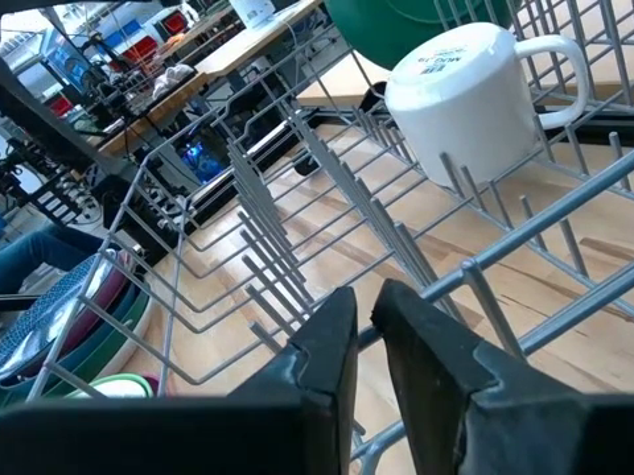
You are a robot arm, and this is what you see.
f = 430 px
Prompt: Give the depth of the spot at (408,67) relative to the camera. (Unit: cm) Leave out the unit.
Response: 32.7

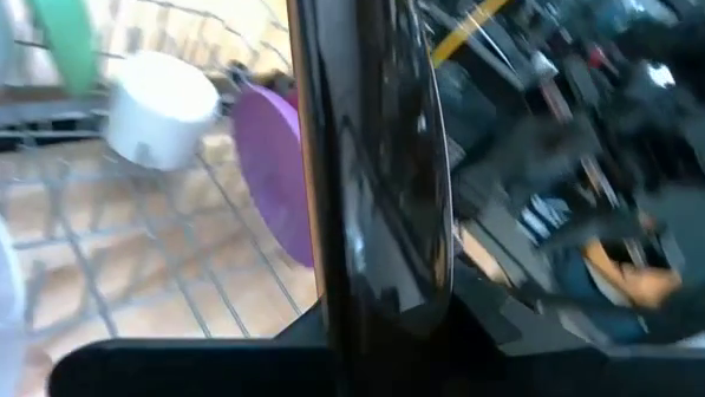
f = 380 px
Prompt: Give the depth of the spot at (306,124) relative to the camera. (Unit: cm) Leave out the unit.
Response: 6.1

